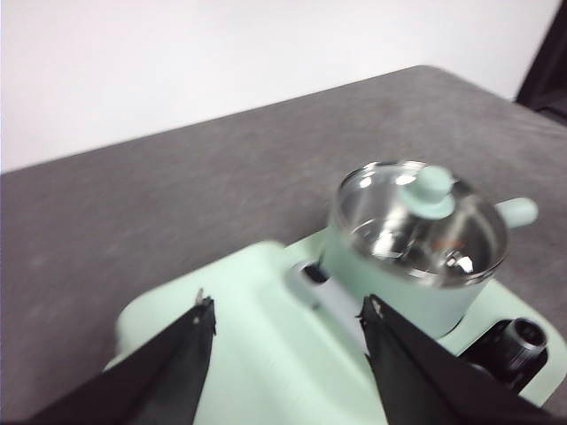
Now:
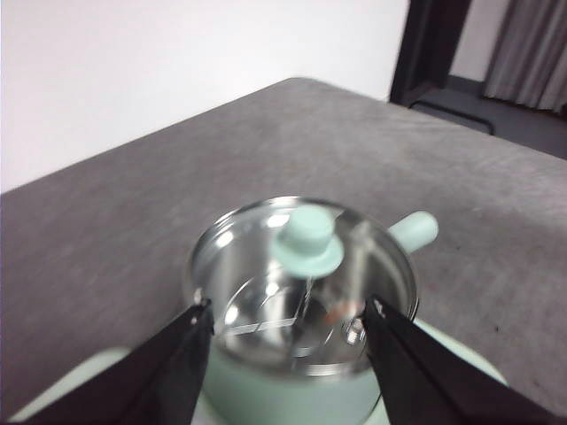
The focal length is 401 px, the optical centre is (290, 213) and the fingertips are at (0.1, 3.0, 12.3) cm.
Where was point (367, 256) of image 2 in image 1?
[467, 219]
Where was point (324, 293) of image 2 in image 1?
[423, 244]
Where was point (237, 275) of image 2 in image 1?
[365, 213]
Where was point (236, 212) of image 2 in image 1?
[378, 164]
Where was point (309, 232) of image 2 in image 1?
[434, 184]
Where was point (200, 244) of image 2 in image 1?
[347, 180]
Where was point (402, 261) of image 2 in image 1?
[499, 225]
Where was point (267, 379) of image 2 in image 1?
[382, 272]
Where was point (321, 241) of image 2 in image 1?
[440, 192]
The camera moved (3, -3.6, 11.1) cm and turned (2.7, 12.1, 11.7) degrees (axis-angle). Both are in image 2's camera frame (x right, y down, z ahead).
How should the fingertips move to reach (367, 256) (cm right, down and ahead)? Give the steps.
Match in image 1: (467, 219)
Lens distortion: small
With the camera's turn undone = (467, 219) rotated by (-2.7, -12.1, -11.7) degrees = (373, 211)
Shift in y = 211 - 256 = -45 px
Pixels from centre = 211 - 213 = -2 px
Depth = (focal length * move down - pixels from centre * move ahead) / shift = (401 * (-3.6) - (-2) * 11.1) / (-45) = (-1443.6 - (-22.2)) / (-45) = -1421.4 / (-45) = 31.6 cm
Right of the camera = (x - centre x) * depth / focal length = (367 - 290) * 31.6 / 401 = 6.1 cm
Down from the camera = (y - centre y) * depth / focal length = (256 - 213) * 31.6 / 401 = 3.4 cm
Offset = (right, down, depth) - fingertips = (6.1, 3.4, 31.6) - (0.1, 3.0, 12.3) = (6.0, 0.4, 19.3) cm
Between the fingers? no
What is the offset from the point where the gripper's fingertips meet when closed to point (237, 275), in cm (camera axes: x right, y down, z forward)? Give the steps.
Match in image 1: (365, 213)
Lens distortion: small
With the camera's turn undone = (365, 213) rotated by (-2.7, -12.1, -11.7) degrees = (280, 225)
Shift in y = 225 - 275 = -50 px
Pixels from centre = 225 - 213 = 12 px
Depth = (focal length * move down - pixels from centre * move ahead) / shift = (401 * (-3.6) - 12 * 11.1) / (-50) = (-1443.6 - 133.2) / (-50) = -1576.8 / (-50) = 31.5 cm
Right of the camera = (x - centre x) * depth / focal length = (237 - 290) * 31.5 / 401 = -4.2 cm
Down from the camera = (y - centre y) * depth / focal length = (275 - 213) * 31.5 / 401 = 4.9 cm
Offset = (right, down, depth) - fingertips = (-4.2, 4.9, 31.5) - (0.1, 3.0, 12.3) = (-4.3, 1.9, 19.2) cm
Between the fingers? no
